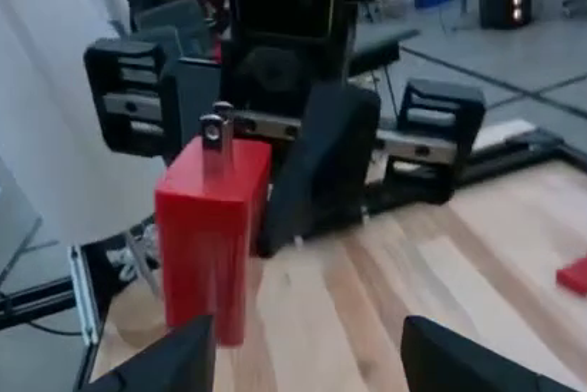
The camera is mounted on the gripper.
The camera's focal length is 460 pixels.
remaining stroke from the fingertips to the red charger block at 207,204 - 2.7cm
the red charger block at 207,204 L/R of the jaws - left
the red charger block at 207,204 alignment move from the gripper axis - 2.7cm left, 2.4cm up
